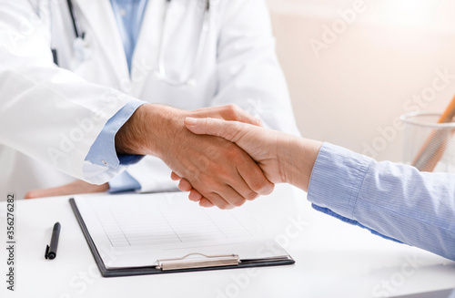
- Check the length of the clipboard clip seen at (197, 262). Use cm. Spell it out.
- Nine centimetres
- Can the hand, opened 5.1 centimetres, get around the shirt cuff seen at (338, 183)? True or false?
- False
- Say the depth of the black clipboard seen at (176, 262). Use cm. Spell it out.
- Eighty-four centimetres
